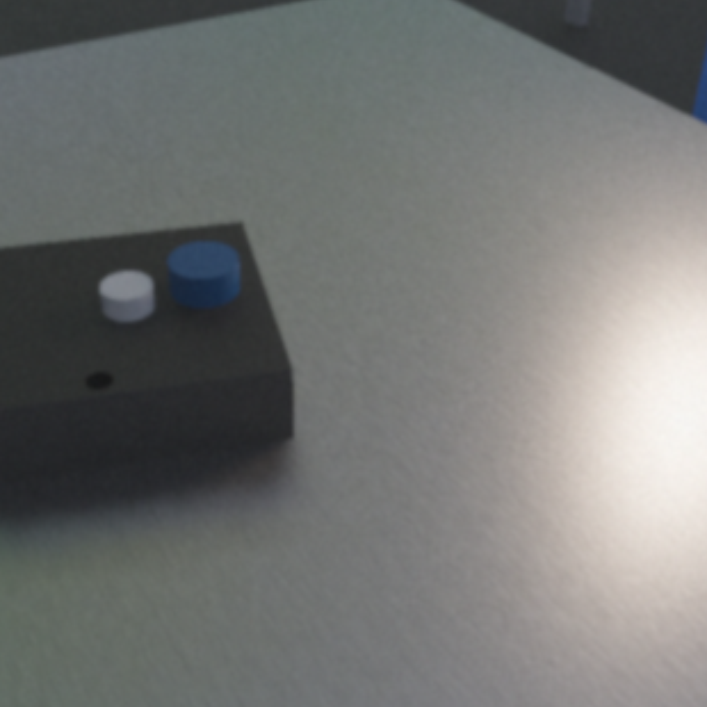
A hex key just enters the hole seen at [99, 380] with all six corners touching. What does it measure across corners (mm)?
18

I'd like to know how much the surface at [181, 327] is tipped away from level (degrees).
0

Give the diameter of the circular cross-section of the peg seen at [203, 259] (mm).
49

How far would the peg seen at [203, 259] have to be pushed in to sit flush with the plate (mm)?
24

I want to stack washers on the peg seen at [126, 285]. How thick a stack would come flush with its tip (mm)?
18

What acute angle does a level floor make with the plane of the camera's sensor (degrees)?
53

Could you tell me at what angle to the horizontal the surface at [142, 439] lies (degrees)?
90

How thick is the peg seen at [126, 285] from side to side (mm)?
35

